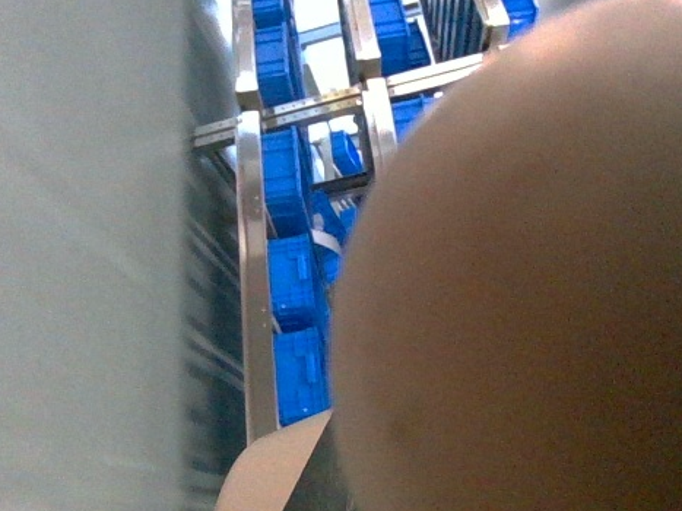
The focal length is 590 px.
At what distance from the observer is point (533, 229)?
52 millimetres

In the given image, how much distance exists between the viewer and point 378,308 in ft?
0.20

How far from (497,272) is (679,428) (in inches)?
0.77

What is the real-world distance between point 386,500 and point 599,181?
0.04m

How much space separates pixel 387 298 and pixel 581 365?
0.066ft

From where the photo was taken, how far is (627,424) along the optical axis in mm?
48

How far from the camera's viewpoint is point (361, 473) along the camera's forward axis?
0.202 ft

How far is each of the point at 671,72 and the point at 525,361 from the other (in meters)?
0.03

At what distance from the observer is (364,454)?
0.06 meters

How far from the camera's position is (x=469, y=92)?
0.06 meters

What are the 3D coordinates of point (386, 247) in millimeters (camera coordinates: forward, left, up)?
(62, -5, 1)

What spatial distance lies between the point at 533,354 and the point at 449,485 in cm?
1.5

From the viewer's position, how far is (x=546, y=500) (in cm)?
5.0

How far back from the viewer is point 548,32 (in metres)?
0.06

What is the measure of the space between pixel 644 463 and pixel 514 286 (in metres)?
0.02

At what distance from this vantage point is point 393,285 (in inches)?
2.38

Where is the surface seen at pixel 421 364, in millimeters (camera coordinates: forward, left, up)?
(57, -8, -11)

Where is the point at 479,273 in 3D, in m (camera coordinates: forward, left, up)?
(0.054, -0.013, -0.002)
